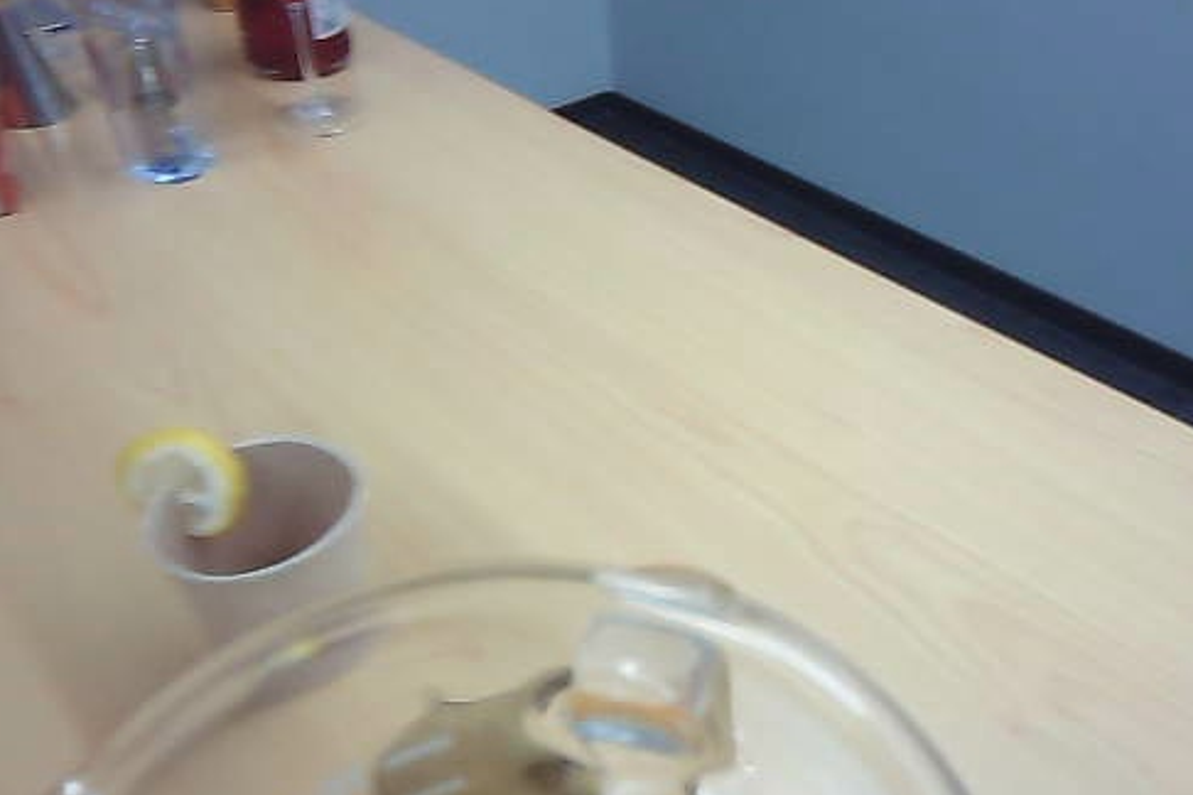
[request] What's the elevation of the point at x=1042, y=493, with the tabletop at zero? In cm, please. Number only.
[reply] 0.0
